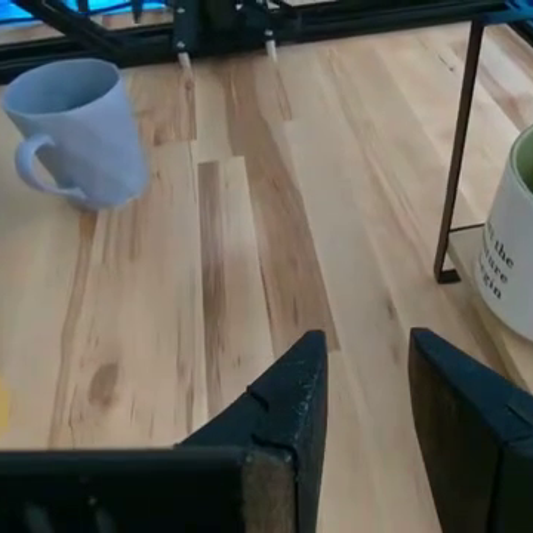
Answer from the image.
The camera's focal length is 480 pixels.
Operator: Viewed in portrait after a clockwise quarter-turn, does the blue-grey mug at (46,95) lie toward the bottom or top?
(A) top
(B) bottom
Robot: (A)
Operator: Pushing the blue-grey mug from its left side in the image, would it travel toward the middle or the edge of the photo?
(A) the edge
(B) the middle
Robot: (B)
